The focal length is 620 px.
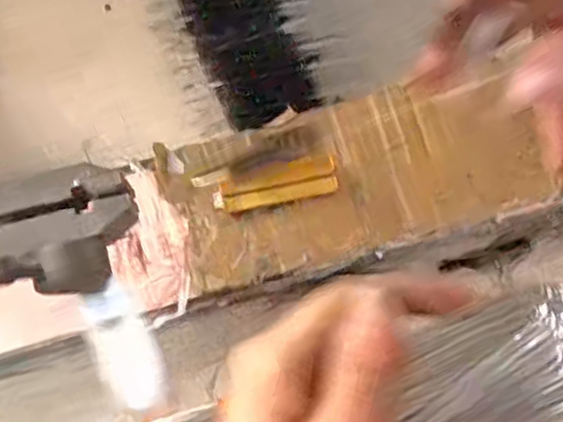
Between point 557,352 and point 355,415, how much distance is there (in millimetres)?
239

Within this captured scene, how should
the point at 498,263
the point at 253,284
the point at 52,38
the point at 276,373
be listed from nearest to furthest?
the point at 276,373
the point at 253,284
the point at 498,263
the point at 52,38

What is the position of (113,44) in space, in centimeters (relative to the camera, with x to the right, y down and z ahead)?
(-12.8, -12.7, 47.4)

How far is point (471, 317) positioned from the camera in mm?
402

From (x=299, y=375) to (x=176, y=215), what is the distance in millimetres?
208

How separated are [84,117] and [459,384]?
0.323 metres

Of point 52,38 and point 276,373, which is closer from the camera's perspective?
point 276,373

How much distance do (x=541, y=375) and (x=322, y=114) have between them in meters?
0.217

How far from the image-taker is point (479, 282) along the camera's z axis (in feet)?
1.380

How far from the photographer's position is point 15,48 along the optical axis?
48.0cm

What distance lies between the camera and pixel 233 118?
1.382 ft

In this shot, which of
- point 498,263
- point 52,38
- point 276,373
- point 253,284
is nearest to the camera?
point 276,373

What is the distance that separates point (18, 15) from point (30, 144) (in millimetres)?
111

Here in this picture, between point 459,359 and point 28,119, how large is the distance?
348 mm

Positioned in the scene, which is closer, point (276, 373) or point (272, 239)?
point (276, 373)

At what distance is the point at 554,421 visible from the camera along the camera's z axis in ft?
1.296

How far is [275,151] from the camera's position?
0.392 meters

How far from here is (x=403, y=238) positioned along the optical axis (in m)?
0.384

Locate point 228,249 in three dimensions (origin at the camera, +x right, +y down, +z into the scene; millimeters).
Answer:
(-32, 23, 382)

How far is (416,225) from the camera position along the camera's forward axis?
38.5 cm

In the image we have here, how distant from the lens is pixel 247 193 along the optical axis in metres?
0.385

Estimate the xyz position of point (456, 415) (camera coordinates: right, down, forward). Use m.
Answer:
(0.112, 0.131, 0.395)
